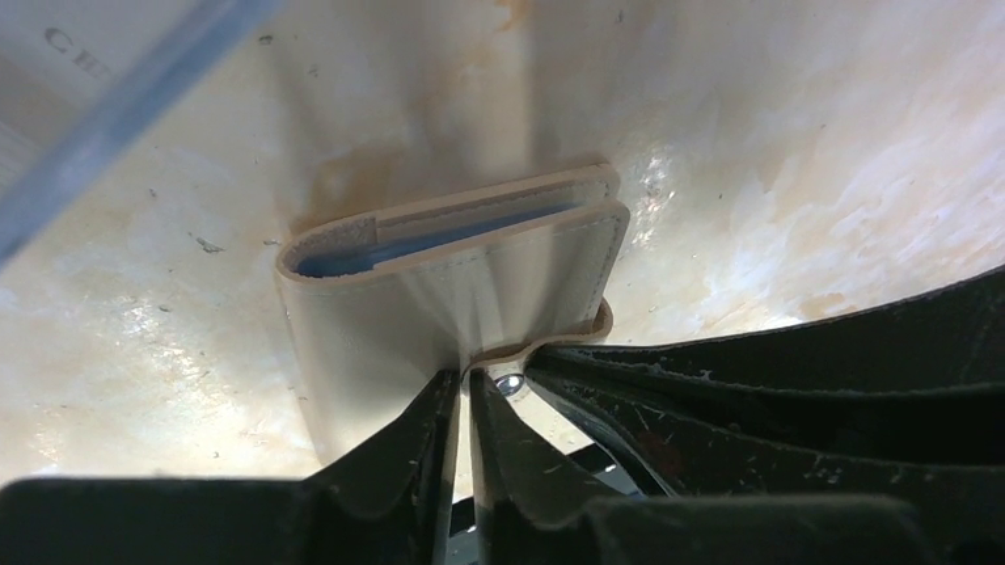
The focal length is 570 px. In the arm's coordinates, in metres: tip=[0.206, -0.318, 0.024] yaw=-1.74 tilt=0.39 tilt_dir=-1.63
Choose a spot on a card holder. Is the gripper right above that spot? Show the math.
Card holder: pixel (439, 282)
Going straight down, the gripper lands at: (458, 388)
Offset right in the image: about -0.005 m
Offset up in the image: about 0.044 m
Image right, in the arm's axes = (cos(yaw), sin(yaw)) = (cos(-1.74), sin(-1.74)) = (-0.168, -0.986)
Image up, in the arm's axes = (-sin(yaw), cos(yaw)) = (0.986, -0.168)
Move = offset right * image right + offset up * image up = -0.005 * (-0.168, -0.986) + 0.044 * (0.986, -0.168) = (0.044, -0.002) m
New position = tip + move = (0.206, -0.318) + (0.044, -0.002) = (0.250, -0.320) m
Length of the move = sqrt(0.044^2 + (-0.002)^2) = 0.044 m
Lined up (within 0.02 m)? 0.044 >= 0.02, so no
